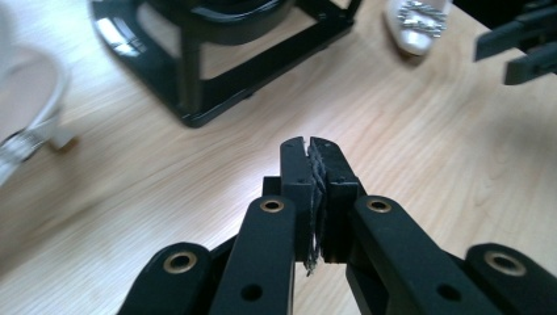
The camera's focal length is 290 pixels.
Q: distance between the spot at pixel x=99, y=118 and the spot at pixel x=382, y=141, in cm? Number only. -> 25.6
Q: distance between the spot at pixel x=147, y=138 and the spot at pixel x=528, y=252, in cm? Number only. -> 35.4
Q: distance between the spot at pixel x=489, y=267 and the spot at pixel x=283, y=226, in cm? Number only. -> 4.3
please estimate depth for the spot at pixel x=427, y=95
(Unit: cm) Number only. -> 34.4
